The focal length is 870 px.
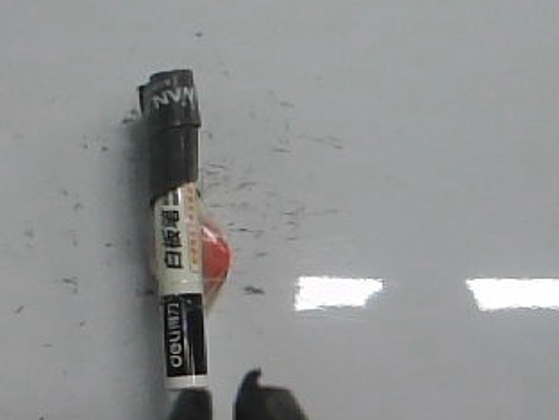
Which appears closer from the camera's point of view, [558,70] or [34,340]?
[34,340]

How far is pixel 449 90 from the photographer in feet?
1.12

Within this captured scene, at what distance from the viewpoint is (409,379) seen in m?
0.32

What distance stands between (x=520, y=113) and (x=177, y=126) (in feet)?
0.43

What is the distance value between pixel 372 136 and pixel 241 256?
6.8cm

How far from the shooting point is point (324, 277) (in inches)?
12.93

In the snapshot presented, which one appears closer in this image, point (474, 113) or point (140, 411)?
point (140, 411)

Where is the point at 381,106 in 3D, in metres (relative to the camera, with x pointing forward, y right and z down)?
(0.339, 0.039, -0.039)

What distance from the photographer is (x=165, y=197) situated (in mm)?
303

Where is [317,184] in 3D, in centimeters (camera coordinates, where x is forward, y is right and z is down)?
(33.4, 1.4, -0.9)

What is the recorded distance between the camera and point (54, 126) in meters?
0.33

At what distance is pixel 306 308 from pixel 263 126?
71 mm

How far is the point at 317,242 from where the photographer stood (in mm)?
330

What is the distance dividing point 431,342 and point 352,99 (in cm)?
9.7

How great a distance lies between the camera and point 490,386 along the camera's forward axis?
1.063 ft

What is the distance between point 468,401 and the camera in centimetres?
32.3

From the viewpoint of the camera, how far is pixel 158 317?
32.2cm

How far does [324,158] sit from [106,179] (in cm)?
8.3

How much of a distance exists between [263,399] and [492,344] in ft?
0.75

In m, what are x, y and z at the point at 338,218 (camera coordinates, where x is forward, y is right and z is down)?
(0.332, 0.022, 0.003)

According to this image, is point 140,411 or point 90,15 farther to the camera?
point 90,15
